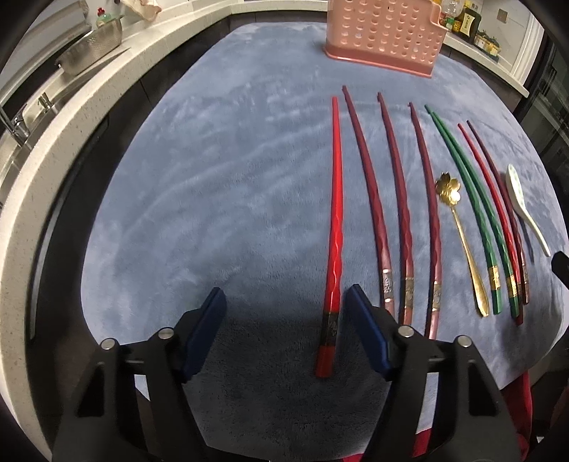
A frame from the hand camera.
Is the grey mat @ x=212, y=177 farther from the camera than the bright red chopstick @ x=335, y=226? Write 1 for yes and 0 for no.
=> 1
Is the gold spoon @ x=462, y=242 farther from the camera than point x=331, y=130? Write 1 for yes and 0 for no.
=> 0
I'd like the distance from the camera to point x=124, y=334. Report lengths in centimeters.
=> 11.5
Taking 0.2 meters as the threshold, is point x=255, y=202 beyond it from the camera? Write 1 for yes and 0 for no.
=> 0
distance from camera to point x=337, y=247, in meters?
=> 0.133
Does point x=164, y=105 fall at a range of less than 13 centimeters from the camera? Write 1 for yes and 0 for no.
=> 0
